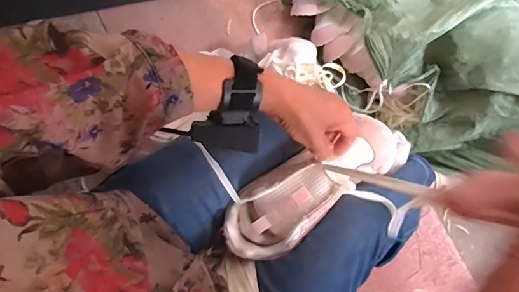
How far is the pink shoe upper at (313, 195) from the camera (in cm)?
50.3
